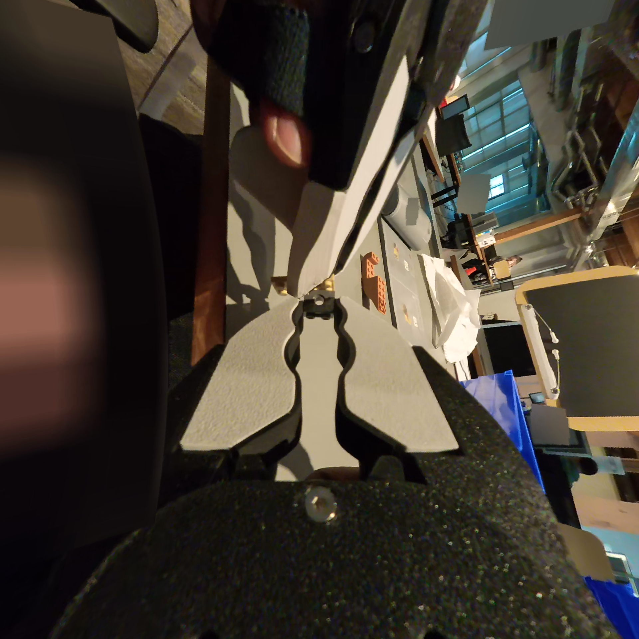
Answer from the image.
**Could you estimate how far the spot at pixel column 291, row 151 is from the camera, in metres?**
0.093 metres

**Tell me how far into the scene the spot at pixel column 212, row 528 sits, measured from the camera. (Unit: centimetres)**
4.6 centimetres

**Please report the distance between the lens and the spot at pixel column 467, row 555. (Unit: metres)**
0.044 metres

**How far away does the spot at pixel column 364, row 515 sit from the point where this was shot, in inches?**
1.9 inches

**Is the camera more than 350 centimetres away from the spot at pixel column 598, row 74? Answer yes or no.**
Yes

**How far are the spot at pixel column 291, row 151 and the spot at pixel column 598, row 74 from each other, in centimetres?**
766.9 centimetres

